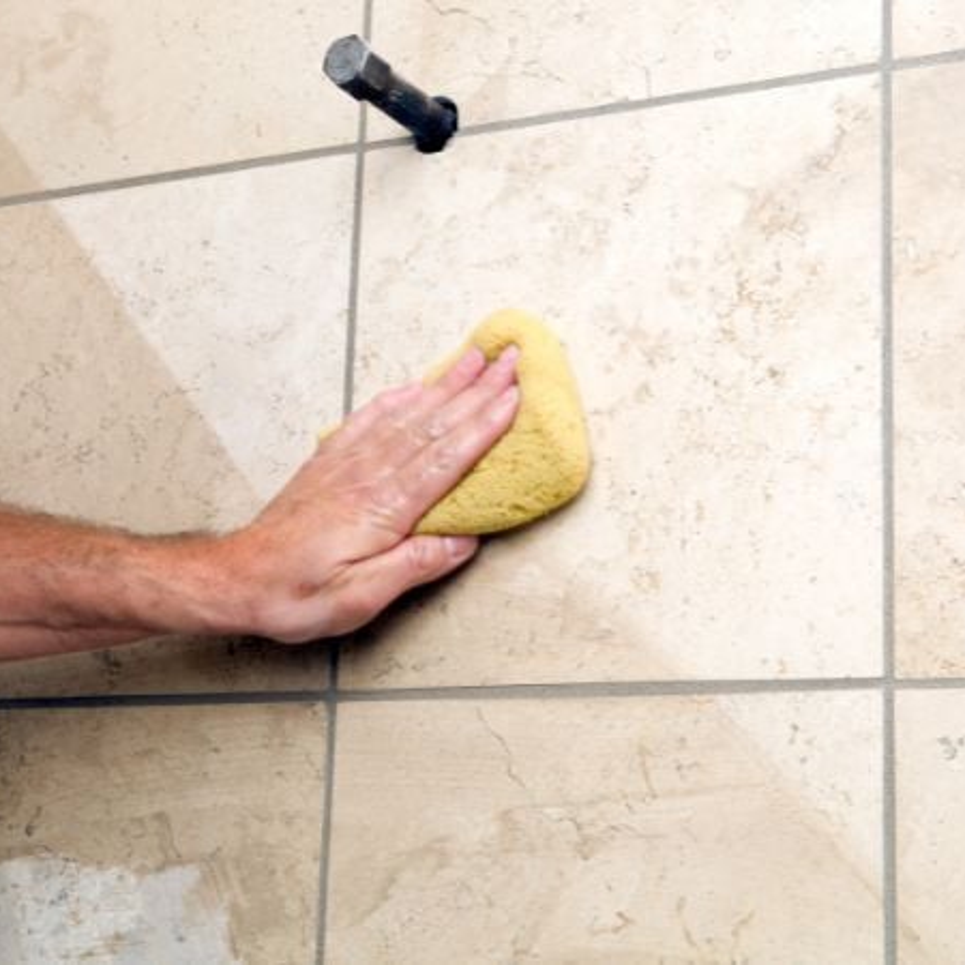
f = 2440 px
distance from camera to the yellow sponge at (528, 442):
1.3 meters
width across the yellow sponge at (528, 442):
0.1 meters
